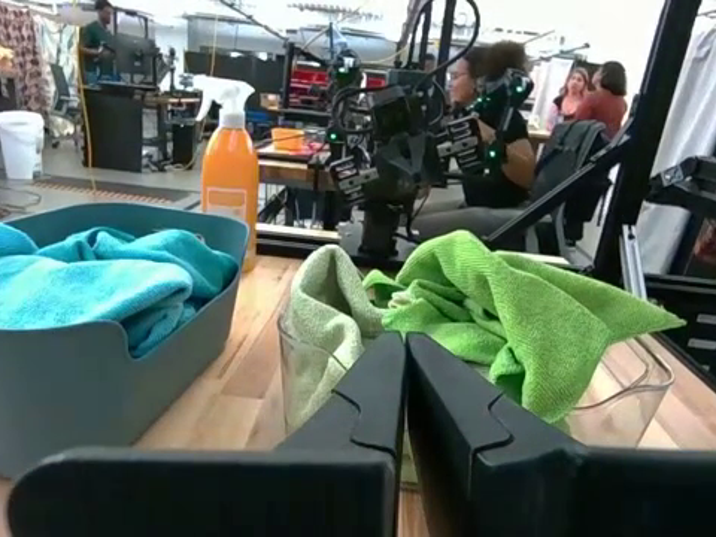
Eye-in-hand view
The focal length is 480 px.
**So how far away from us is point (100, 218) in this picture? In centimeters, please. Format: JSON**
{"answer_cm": 49.8}

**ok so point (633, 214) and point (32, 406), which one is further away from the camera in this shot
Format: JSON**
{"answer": "point (633, 214)"}

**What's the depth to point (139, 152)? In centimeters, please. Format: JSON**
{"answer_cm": 525.5}

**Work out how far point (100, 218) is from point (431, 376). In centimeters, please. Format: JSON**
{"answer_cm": 50.6}

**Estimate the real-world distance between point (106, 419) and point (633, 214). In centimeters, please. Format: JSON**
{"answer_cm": 73.3}

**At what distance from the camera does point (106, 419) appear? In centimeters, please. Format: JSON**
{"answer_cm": 30.8}

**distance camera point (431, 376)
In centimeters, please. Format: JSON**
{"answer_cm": 8.1}

